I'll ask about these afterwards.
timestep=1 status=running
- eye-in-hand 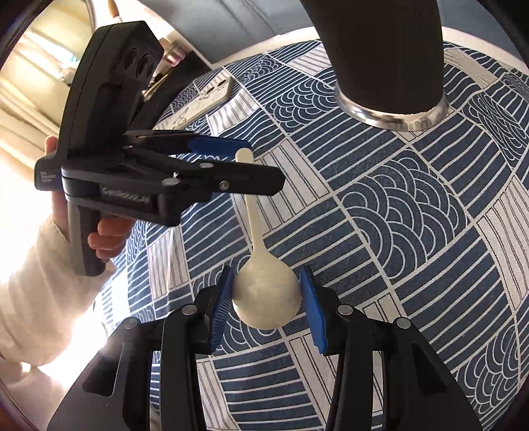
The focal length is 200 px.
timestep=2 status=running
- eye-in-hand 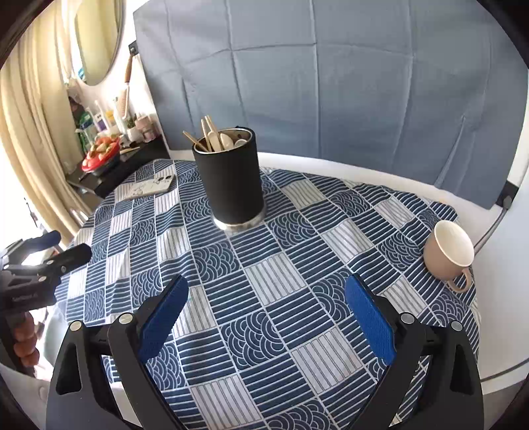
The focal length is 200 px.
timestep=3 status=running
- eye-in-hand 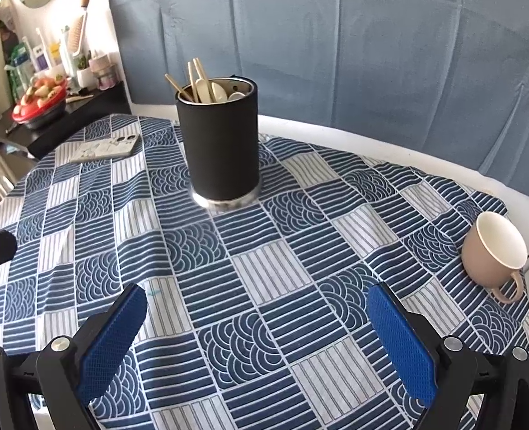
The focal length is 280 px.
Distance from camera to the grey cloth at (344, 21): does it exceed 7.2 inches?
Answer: Yes
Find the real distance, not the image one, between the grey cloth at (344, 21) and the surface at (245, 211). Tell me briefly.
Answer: Estimated: 14.5 inches.
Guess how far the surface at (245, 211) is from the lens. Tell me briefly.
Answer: Roughly 15.8 inches.
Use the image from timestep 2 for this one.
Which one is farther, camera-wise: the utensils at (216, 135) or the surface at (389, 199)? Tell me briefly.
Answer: The surface at (389, 199) is the more distant one.
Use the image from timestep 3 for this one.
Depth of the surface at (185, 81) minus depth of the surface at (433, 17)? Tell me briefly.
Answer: The surface at (185, 81) sits 11.6 inches further back.
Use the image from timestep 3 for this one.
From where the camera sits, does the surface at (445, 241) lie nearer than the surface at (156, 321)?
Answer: No
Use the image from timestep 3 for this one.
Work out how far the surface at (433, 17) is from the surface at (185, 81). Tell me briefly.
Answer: Just about 22.0 inches.
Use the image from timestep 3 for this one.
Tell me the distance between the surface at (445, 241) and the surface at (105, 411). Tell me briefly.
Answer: I get 19.0 inches.
